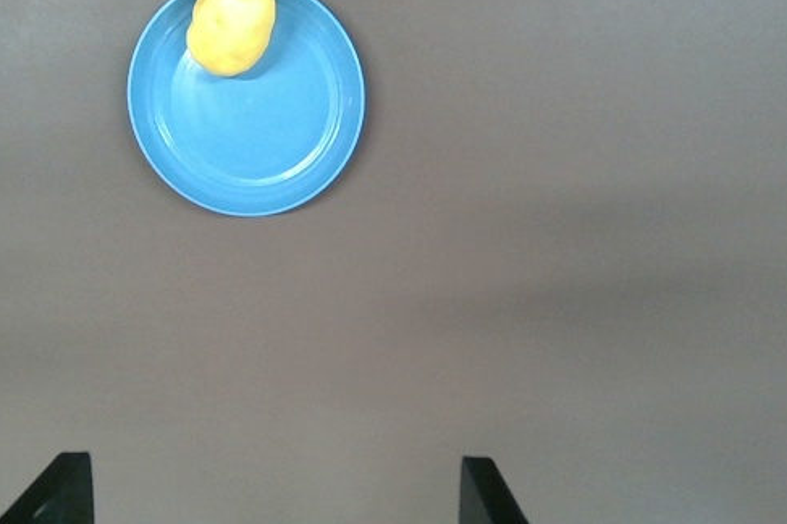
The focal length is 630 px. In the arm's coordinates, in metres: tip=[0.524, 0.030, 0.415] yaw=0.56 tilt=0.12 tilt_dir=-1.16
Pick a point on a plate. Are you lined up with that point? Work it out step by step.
Plate: at (252, 143)
Going straight down, the gripper lands at: (315, 200)
Error right in the picture ~ -0.053 m
Error up in the picture ~ 0.052 m
Picture right, in the arm's axes = (cos(yaw), sin(yaw)) = (cos(0.56), sin(0.56)) = (0.847, 0.531)
Picture up, in the arm's axes = (-sin(yaw), cos(yaw)) = (-0.531, 0.847)
Move = error right * picture right + error up * picture up = -0.053 * (0.847, 0.531) + 0.052 * (-0.531, 0.847) = (-0.073, 0.016) m
Target = tip + move = (0.524, 0.030) + (-0.073, 0.016) = (0.451, 0.046) m
Distance to move = sqrt((-0.073)**2 + 0.016**2) = 0.075 m
Lined up (within 0.02 m)? 0.075 >= 0.02, so no
